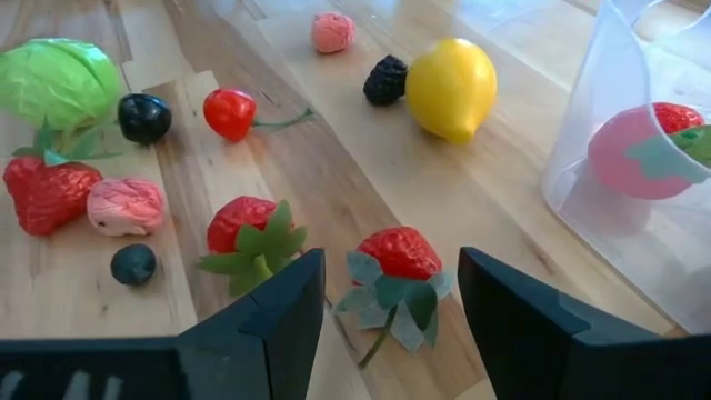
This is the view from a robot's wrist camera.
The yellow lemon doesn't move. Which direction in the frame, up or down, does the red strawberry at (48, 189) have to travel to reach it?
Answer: Up.
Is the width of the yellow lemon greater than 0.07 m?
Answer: No.
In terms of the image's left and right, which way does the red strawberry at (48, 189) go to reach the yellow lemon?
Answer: Right.
